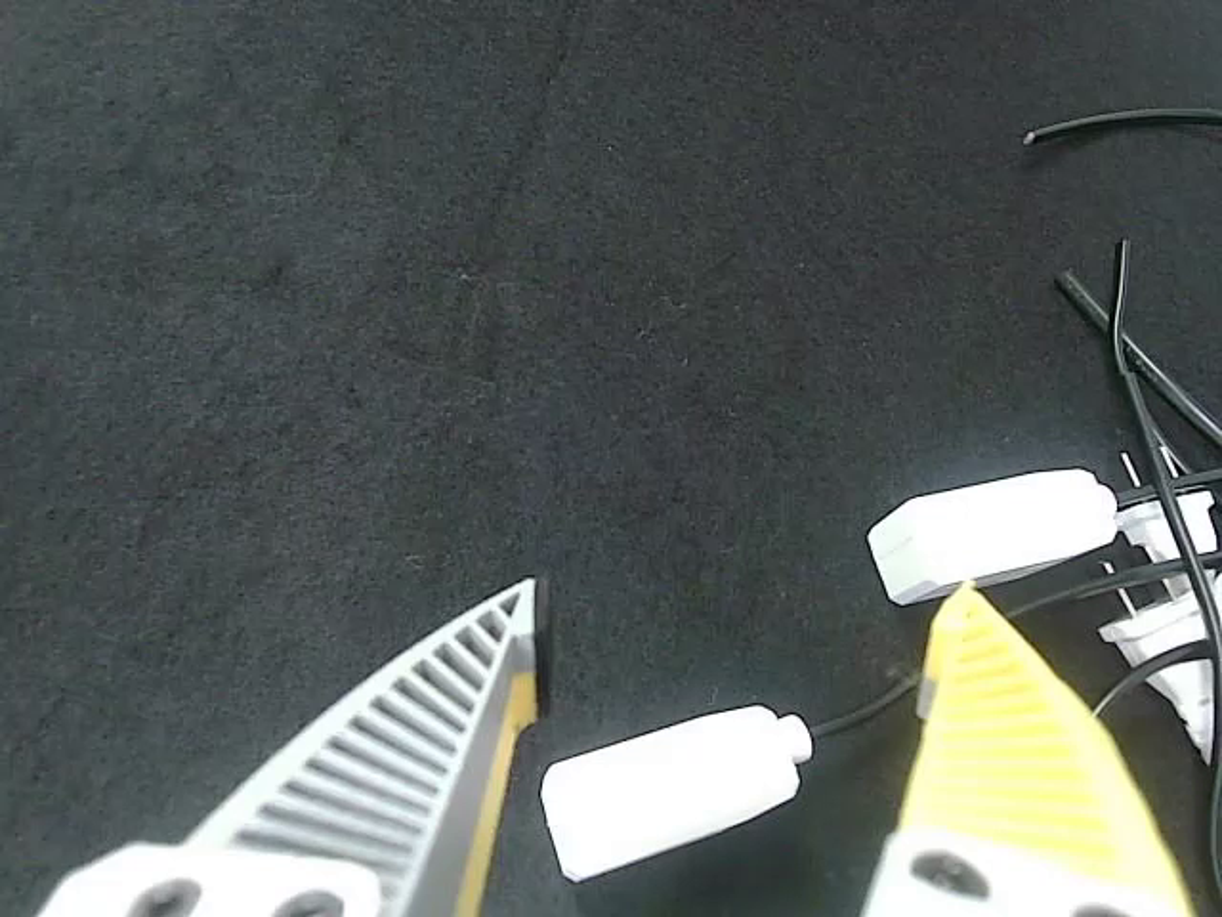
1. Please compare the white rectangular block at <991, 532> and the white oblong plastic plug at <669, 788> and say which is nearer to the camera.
The white oblong plastic plug
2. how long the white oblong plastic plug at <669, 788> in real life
5.7 cm
